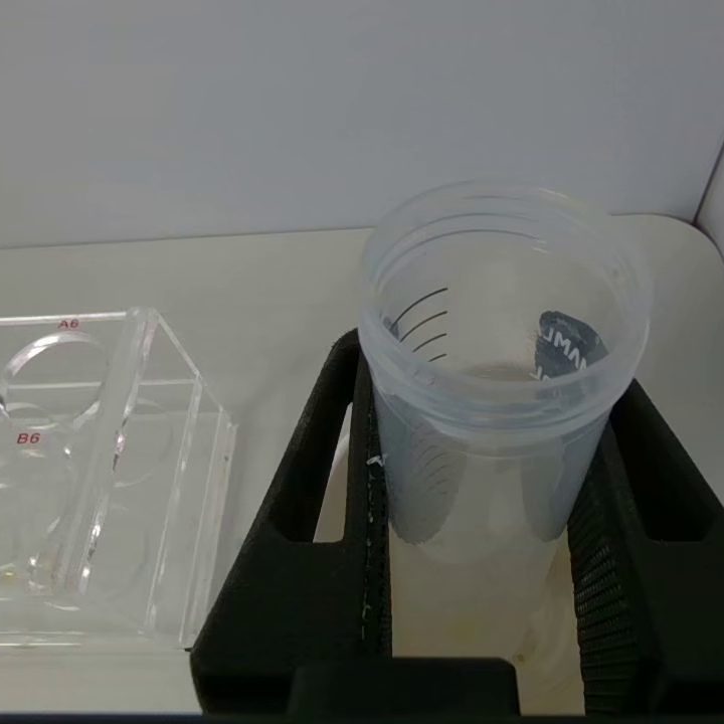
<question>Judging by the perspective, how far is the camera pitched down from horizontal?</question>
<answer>55°</answer>
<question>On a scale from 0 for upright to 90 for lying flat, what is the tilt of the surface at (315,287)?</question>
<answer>90°</answer>
